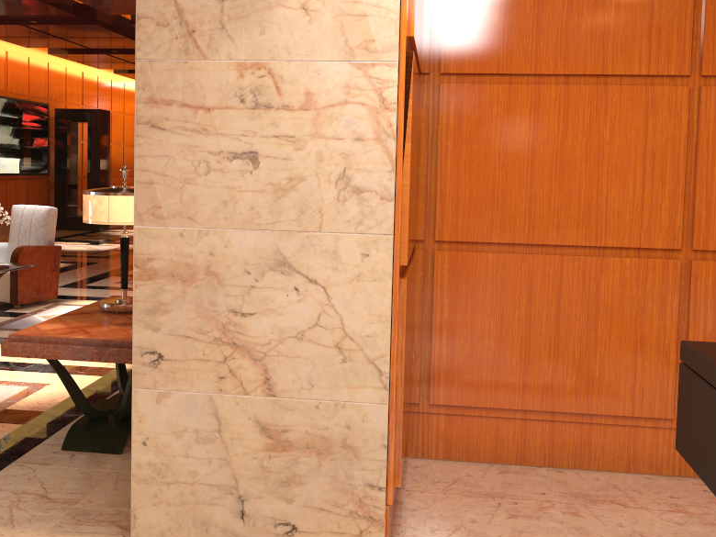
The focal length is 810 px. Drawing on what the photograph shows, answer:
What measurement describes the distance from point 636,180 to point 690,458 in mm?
2658

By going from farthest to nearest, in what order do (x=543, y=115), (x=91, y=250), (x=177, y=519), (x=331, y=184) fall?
(x=91, y=250) > (x=543, y=115) > (x=177, y=519) > (x=331, y=184)

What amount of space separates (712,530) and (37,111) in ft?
50.0

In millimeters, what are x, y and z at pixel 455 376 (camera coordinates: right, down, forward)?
(472, 522, 4001)

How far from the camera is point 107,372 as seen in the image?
18.2 ft

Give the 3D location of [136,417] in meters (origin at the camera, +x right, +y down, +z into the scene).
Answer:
(-0.81, 0.54, 3.00)

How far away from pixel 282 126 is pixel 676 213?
79.1 inches

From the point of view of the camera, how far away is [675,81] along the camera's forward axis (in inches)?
148

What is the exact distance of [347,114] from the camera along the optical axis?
279cm

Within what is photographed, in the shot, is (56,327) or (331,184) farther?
(56,327)

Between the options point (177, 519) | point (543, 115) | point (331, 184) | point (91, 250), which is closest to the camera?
point (331, 184)

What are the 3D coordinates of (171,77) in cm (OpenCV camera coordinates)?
(-66, -68, 284)

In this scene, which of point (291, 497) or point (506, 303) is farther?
point (506, 303)

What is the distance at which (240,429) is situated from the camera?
297 centimetres

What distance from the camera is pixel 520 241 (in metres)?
3.89

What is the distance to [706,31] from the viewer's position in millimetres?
3692

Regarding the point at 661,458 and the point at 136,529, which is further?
the point at 661,458

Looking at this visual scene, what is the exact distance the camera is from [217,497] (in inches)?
118

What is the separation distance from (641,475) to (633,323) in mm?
736

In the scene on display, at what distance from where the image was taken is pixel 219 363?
2945 millimetres

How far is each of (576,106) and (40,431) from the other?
3.18 metres

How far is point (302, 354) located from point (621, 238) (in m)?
1.76

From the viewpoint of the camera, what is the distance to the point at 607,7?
12.2 ft
